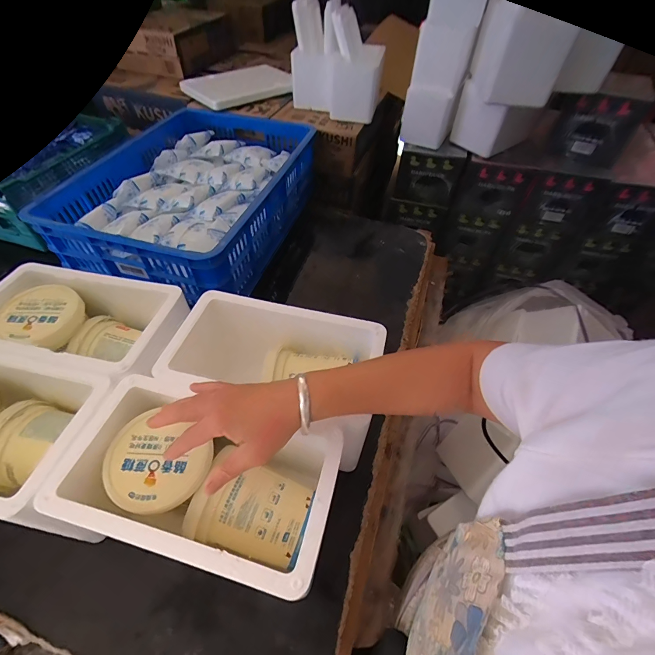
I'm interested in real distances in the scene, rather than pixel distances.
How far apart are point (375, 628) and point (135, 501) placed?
423mm

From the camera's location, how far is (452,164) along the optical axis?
954 millimetres

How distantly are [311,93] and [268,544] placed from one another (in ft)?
3.507

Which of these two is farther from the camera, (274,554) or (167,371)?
(167,371)

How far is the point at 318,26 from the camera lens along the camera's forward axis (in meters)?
0.921

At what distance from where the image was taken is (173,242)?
675mm

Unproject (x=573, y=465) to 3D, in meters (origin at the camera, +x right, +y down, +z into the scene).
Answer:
(0.148, 0.083, 0.204)

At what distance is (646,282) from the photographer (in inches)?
41.06

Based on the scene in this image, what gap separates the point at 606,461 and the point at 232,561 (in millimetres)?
306

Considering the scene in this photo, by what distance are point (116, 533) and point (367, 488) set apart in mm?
329

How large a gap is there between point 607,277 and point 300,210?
993 millimetres

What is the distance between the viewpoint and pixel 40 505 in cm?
33.3

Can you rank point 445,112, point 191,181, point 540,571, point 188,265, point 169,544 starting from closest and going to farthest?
point 540,571
point 169,544
point 188,265
point 191,181
point 445,112

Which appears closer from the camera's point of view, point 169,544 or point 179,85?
point 169,544

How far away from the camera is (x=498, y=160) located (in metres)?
0.951

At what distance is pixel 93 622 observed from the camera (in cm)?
41.9

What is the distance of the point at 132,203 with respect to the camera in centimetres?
78.9

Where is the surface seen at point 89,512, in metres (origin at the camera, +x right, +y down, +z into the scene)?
(-0.232, 0.181, 0.330)

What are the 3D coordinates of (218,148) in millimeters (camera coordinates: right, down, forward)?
(-293, -480, 907)

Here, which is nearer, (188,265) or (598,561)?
(598,561)

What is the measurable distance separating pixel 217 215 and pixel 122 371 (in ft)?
1.379

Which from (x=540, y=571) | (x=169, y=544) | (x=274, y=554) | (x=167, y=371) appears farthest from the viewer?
(x=167, y=371)

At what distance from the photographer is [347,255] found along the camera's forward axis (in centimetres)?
94.6
